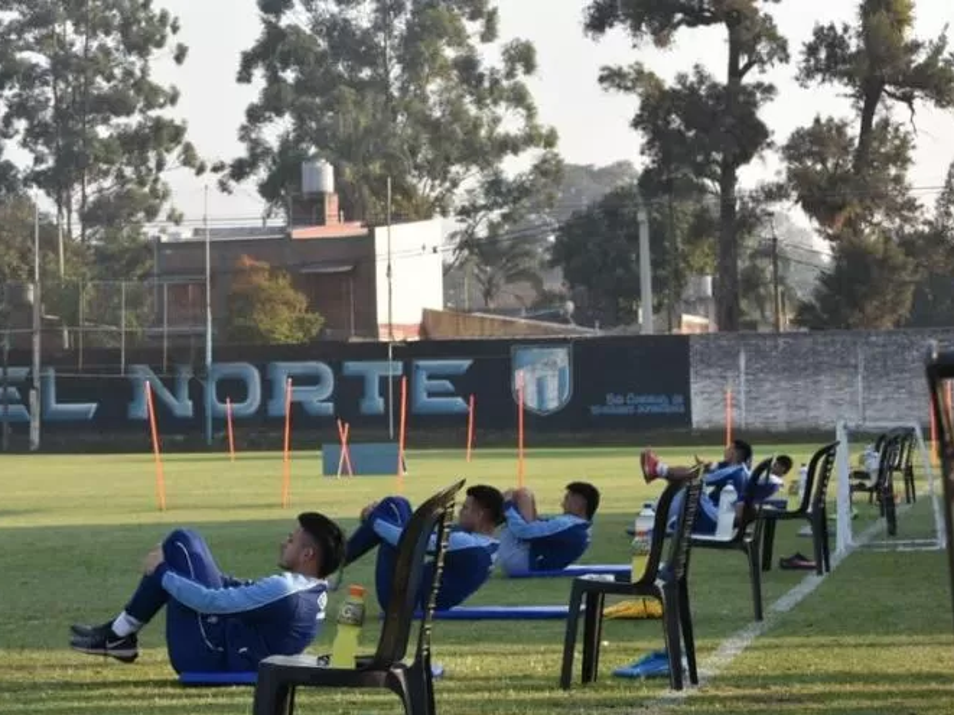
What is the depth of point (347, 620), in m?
7.551
